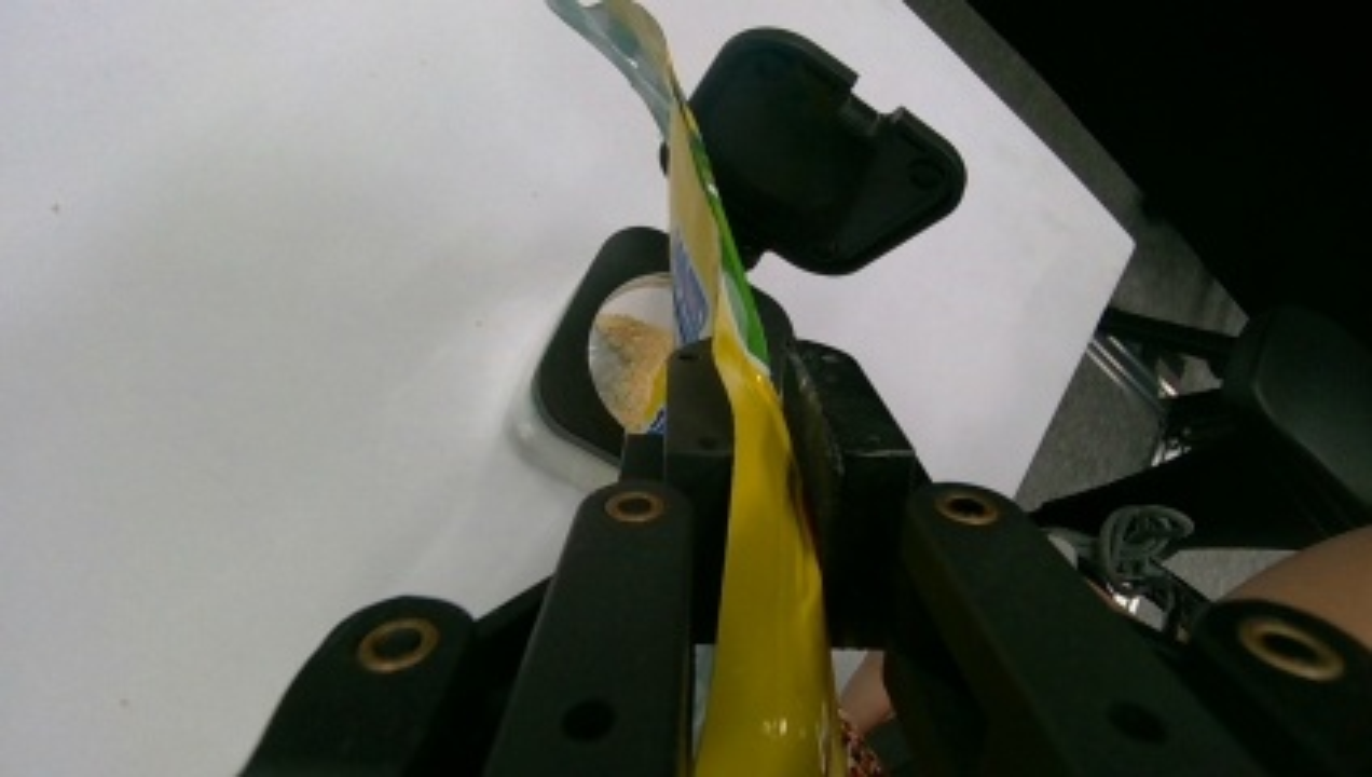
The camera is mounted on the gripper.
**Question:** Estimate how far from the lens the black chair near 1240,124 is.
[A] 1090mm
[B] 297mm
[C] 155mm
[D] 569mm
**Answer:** A

